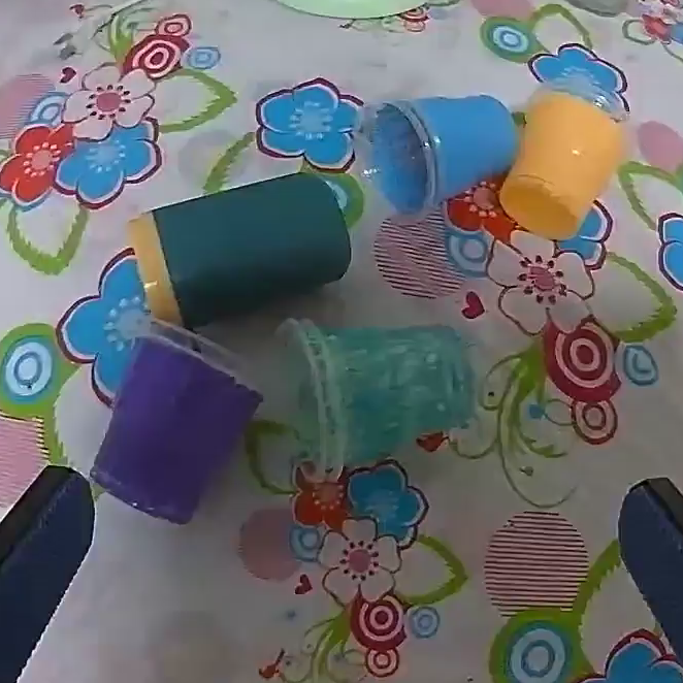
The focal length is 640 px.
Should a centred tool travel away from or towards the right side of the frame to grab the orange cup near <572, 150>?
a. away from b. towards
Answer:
b
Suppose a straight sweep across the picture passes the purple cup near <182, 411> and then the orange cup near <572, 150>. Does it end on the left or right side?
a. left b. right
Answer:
b
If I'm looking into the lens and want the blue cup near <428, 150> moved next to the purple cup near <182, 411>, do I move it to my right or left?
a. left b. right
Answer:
b
